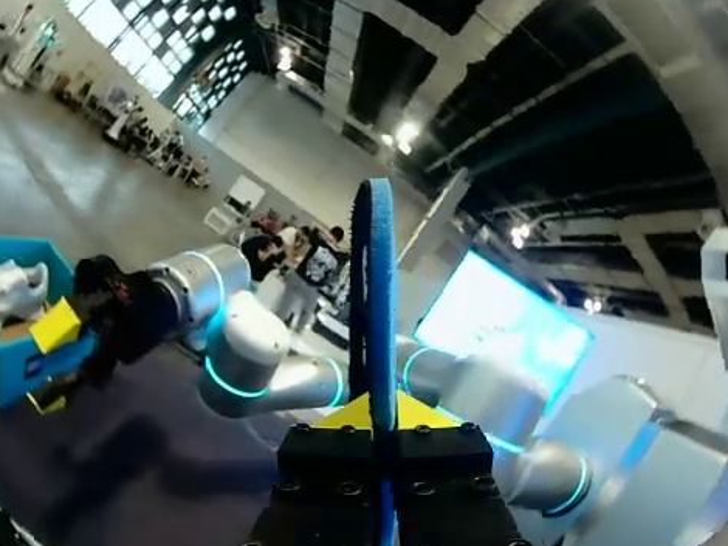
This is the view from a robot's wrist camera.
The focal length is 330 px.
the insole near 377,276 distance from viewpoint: 4 inches
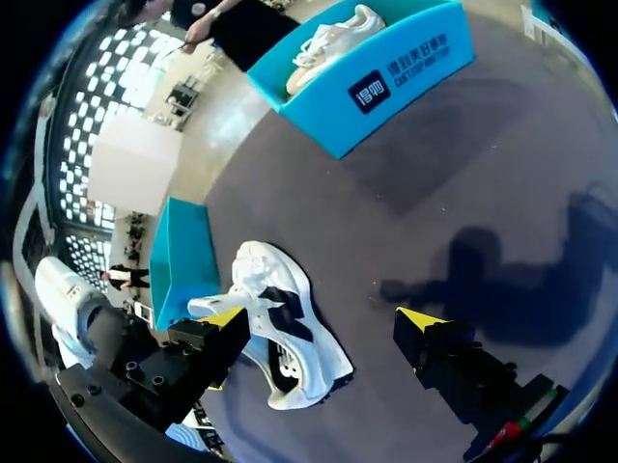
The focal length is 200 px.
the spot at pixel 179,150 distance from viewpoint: 172 inches
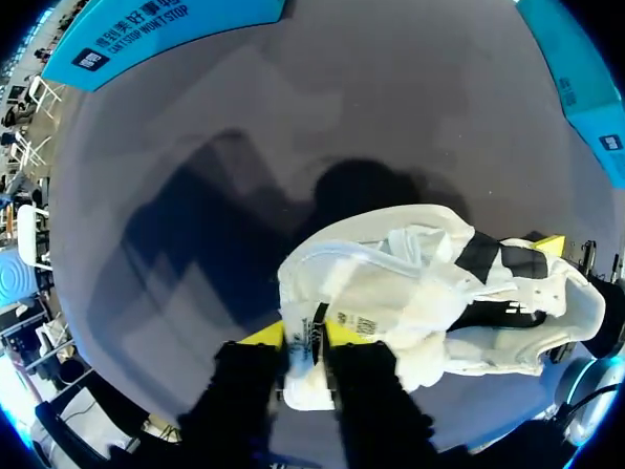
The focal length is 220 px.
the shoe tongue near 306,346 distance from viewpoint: 4 inches
